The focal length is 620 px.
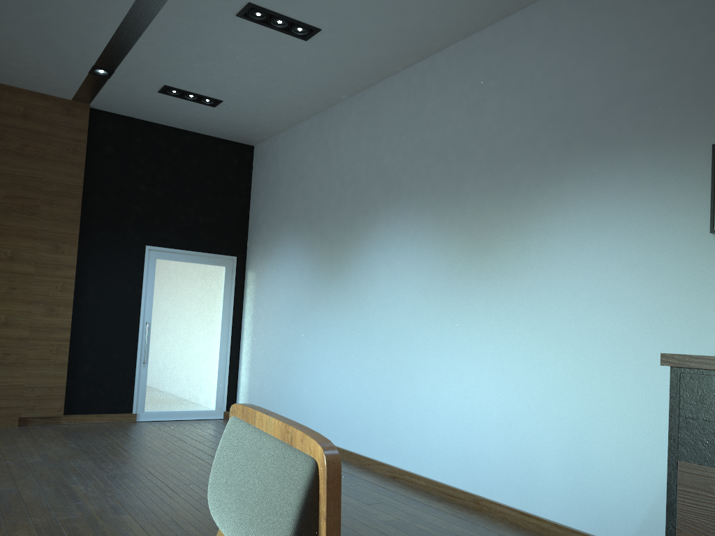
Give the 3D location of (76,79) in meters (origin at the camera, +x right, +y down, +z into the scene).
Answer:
(-2.94, -2.27, 6.47)

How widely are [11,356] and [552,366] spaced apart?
570 cm

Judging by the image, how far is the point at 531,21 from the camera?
14.8ft

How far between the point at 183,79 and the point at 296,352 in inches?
123

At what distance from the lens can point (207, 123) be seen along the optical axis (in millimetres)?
7640

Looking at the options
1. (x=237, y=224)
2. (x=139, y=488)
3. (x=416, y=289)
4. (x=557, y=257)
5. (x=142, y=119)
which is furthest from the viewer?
(x=237, y=224)

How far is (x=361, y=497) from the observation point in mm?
4693

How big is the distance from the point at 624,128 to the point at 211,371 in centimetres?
595

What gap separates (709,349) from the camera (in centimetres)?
329

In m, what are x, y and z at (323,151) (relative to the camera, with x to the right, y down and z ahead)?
(-0.38, -1.61, 6.89)

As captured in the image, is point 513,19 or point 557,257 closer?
point 557,257

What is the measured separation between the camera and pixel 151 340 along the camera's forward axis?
25.3 ft

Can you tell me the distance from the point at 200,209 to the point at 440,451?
4765mm

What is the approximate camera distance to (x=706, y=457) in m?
2.55

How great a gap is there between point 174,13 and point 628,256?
391 centimetres

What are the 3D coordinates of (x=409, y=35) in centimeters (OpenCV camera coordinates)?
(43, -215, 511)

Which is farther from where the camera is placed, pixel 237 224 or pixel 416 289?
pixel 237 224

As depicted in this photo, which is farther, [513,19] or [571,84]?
[513,19]

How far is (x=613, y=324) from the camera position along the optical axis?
377 cm

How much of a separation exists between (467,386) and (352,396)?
1.59m

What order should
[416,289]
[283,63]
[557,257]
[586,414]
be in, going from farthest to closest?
[283,63]
[416,289]
[557,257]
[586,414]

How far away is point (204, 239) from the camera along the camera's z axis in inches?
318

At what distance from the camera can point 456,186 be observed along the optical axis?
503 centimetres
